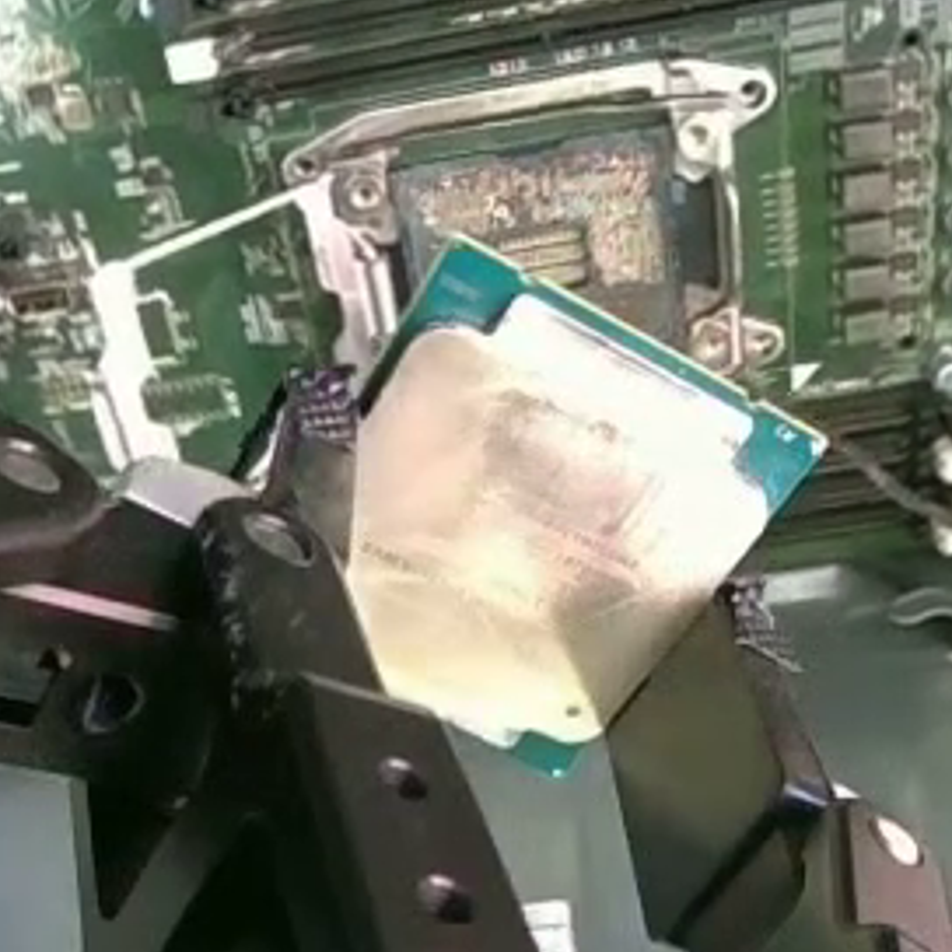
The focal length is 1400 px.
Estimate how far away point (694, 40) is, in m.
0.28
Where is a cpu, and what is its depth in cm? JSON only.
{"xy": [551, 523], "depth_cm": 14.4}
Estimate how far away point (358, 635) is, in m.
0.11
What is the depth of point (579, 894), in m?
0.28
